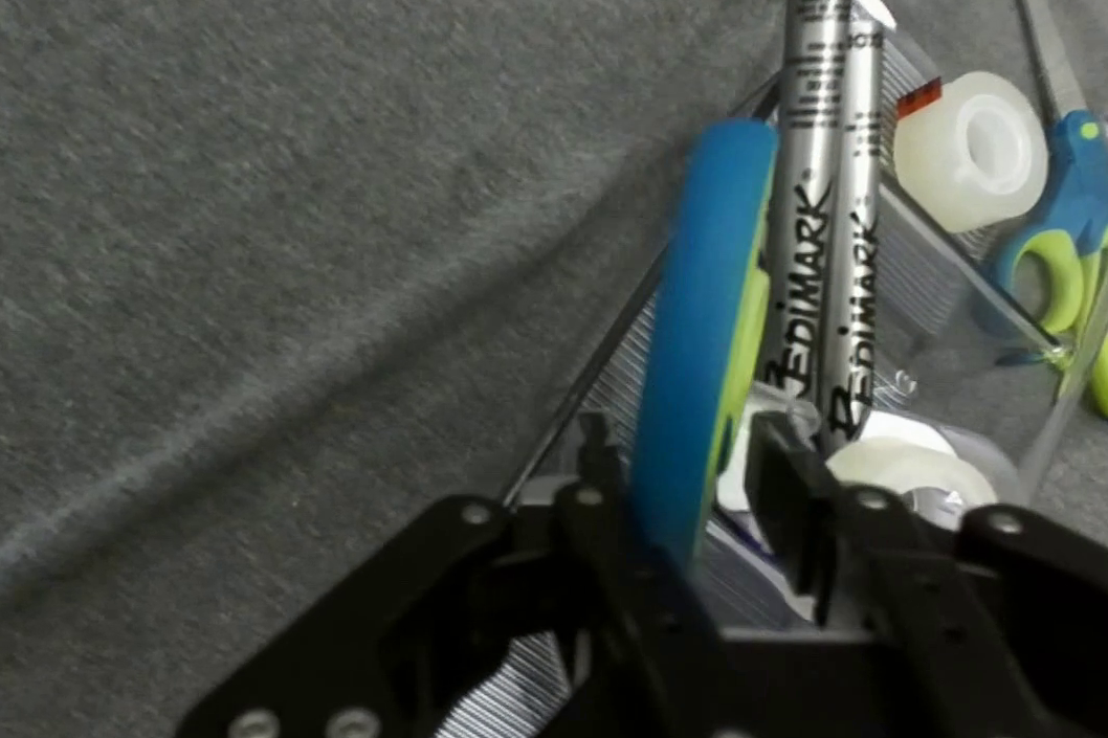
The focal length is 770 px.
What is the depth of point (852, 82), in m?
0.19
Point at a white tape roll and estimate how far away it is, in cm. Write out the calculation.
Position in the image: (980, 153)
Edge pixels: (932, 102), (1022, 213)
Span in the image = sqrt((1022 - 932)**2 + (213 - 102)**2) = 143 px
Actual span ~ 5.2 cm
Distance = focal length * actual span / span in the image = 770 * 5.2 / 143 = 28.0 cm
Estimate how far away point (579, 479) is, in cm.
13.4
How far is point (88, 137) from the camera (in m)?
0.18
